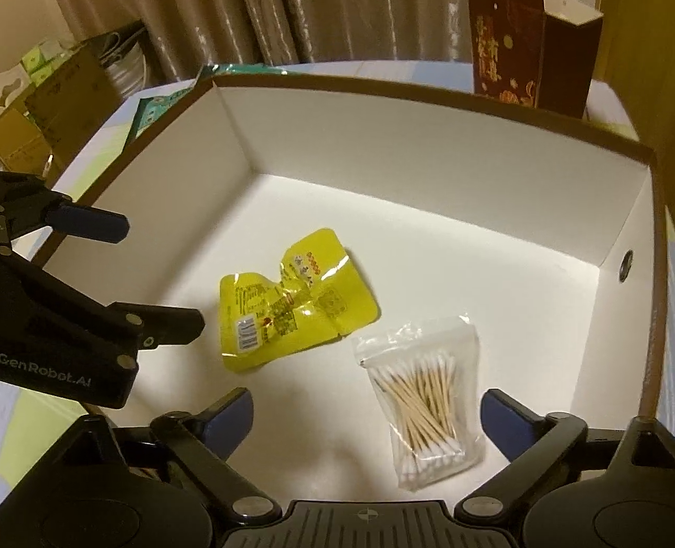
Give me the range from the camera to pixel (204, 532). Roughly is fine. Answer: 2 in
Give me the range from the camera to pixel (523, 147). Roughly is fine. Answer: 8 in
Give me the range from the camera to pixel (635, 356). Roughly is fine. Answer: 5 in
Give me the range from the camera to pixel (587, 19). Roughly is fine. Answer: 9 in
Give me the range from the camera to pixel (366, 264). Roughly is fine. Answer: 12 in
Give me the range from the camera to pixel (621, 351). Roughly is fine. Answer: 6 in
